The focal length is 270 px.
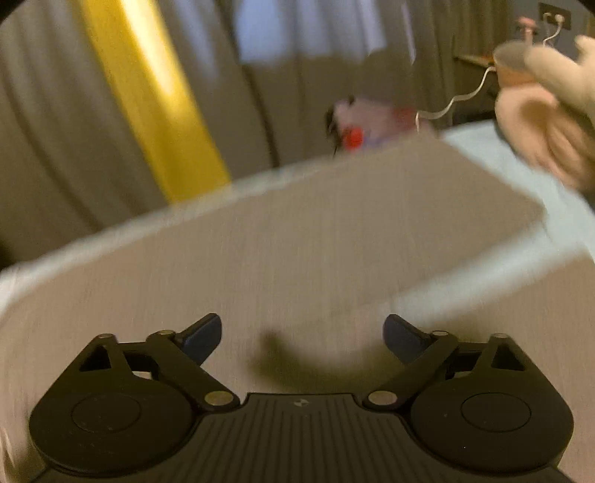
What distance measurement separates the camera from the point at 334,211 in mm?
304

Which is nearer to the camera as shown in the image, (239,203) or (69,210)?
(239,203)

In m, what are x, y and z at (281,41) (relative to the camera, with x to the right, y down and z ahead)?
(-0.061, -0.741, 0.802)

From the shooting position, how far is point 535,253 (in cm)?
20.0

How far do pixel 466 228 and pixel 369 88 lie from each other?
0.987m

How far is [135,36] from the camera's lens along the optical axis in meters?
0.636

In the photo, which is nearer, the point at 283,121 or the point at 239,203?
the point at 239,203

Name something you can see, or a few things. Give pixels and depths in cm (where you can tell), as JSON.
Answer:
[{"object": "pink plush toy", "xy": [550, 123]}, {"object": "pant legs", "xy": [297, 253], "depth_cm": 27.0}]

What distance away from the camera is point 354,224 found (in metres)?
0.281

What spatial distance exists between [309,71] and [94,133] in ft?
2.893

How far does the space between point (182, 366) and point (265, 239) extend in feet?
0.761

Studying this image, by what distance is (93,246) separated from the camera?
0.412m

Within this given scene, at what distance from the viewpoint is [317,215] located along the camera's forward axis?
0.306 m

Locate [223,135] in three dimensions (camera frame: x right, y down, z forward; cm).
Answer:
(-28.0, -42.3, 96.3)

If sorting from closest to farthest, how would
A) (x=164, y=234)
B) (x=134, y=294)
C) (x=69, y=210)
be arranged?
1. (x=134, y=294)
2. (x=164, y=234)
3. (x=69, y=210)

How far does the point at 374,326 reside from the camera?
197mm

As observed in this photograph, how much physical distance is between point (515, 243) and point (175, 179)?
3.733 feet

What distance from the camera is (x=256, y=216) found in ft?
1.078
